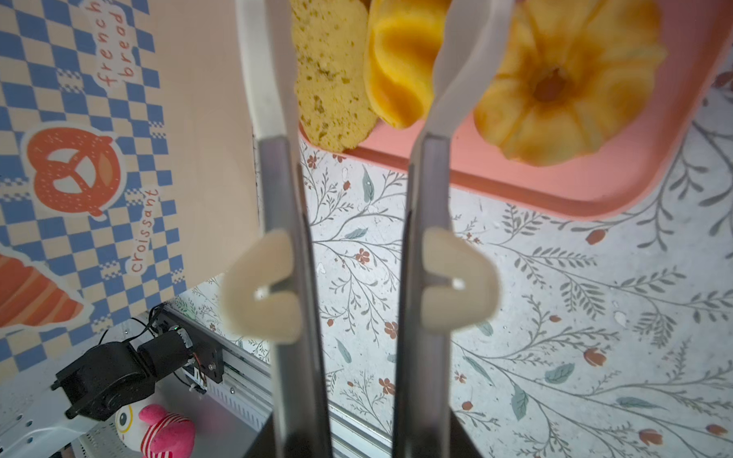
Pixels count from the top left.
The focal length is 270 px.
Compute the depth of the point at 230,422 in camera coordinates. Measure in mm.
The camera is 472 millimeters from the point at 230,422.
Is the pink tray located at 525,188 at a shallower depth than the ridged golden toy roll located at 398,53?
no
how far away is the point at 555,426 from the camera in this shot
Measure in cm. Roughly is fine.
It's about 21 centimeters away.
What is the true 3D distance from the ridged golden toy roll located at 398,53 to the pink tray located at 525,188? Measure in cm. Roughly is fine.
They're about 12 centimeters apart.
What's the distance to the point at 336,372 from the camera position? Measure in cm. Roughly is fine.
The camera is 32 centimeters from the point at 336,372.
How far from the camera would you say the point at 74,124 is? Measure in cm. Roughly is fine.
I'd estimate 17 centimeters.
